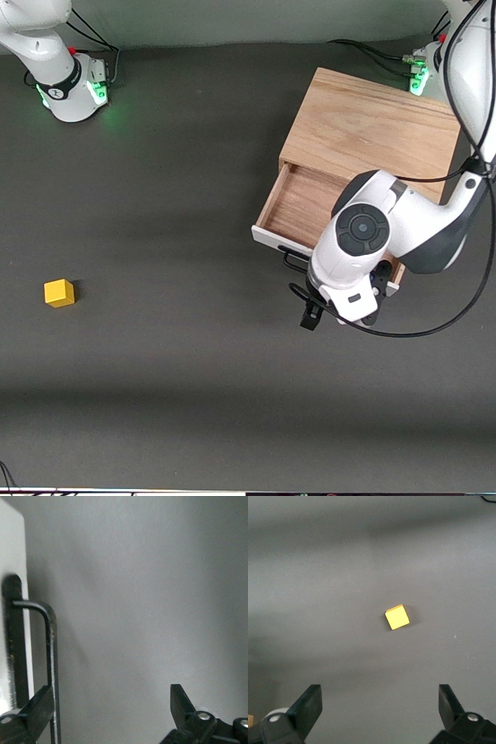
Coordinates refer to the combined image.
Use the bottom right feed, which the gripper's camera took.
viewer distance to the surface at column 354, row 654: 61.6 cm
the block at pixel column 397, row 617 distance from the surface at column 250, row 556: 46.0 cm
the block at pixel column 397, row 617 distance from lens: 52.8 cm
